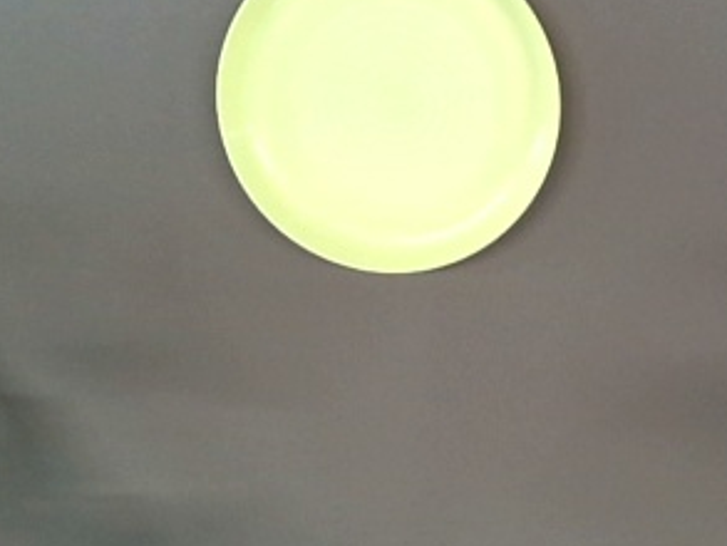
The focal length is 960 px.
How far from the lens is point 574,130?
0.52m

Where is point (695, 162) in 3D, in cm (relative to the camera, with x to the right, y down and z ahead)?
(18.5, -6.2, 51.4)

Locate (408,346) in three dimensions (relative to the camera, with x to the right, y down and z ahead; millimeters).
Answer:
(28, 43, 574)

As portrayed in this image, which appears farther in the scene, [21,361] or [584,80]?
[21,361]

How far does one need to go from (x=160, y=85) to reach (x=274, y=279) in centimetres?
12.6

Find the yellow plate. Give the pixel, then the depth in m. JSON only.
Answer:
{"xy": [390, 100], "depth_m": 0.534}

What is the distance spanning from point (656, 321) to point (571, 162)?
4.16 inches

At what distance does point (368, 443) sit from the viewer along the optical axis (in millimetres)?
594

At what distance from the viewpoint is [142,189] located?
1.900 feet

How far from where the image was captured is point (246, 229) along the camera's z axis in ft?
1.88

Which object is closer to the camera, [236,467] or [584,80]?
[584,80]

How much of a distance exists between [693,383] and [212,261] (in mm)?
291

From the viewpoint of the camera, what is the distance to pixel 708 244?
524 mm

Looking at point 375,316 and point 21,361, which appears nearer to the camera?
point 375,316

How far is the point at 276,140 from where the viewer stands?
54.9cm

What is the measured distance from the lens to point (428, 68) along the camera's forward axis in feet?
1.72

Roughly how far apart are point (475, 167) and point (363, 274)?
3.63 inches

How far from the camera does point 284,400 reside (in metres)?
0.60
